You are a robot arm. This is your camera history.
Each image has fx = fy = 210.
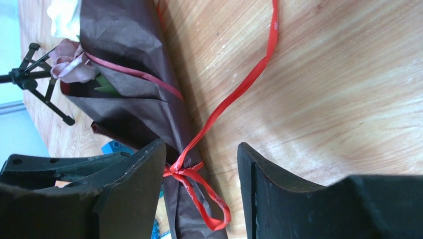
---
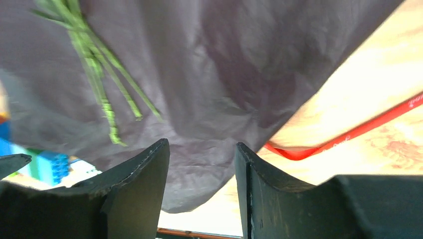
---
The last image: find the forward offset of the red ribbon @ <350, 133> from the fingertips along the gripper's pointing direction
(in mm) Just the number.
11
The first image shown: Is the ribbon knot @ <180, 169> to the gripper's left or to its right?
left
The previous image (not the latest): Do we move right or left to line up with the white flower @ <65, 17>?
left
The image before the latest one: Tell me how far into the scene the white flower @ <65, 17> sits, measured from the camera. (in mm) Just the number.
172
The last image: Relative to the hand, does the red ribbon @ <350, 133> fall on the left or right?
right
